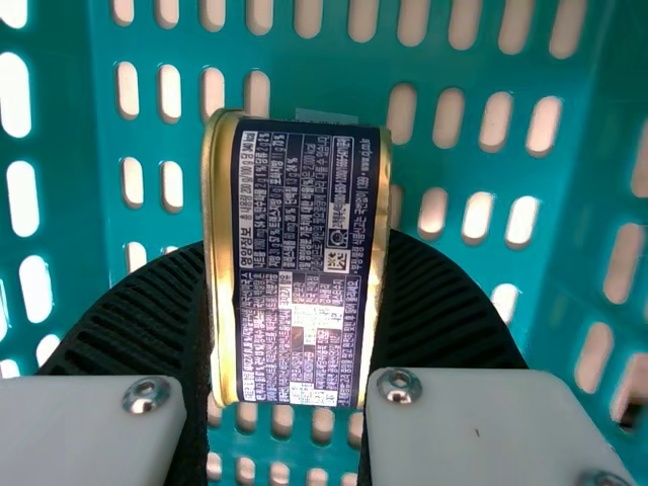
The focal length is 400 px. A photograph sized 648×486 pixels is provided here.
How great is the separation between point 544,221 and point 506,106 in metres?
0.049

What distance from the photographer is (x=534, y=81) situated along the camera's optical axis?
0.146 meters

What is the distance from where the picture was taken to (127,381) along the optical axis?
0.227 feet

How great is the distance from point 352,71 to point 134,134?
0.094m

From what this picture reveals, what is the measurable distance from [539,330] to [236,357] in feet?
0.414

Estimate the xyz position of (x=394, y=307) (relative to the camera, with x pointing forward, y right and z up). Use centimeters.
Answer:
(9.7, 1.7, -1.7)

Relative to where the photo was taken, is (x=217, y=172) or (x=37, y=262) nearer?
(x=217, y=172)

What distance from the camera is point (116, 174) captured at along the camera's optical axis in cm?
17.2

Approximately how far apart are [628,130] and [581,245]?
0.042 metres

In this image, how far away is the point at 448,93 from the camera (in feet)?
0.493

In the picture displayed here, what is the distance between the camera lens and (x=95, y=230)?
0.572 ft

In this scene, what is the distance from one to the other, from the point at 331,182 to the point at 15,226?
0.120 m

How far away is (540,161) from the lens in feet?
0.504

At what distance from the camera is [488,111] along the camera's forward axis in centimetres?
15.1

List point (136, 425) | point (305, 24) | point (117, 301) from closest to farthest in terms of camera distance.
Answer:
point (136, 425), point (117, 301), point (305, 24)

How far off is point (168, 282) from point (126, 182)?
8.9cm

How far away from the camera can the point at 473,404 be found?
0.065m

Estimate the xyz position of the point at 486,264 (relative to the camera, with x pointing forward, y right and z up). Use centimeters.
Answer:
(16.8, 6.9, -1.2)

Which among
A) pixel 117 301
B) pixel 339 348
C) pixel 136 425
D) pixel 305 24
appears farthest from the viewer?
pixel 305 24

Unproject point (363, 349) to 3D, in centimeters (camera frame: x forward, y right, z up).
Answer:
(12.1, 1.2, -3.5)

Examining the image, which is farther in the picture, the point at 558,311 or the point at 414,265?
the point at 558,311

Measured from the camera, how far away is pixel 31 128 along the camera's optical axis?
0.471 feet

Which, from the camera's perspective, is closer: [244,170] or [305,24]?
[244,170]
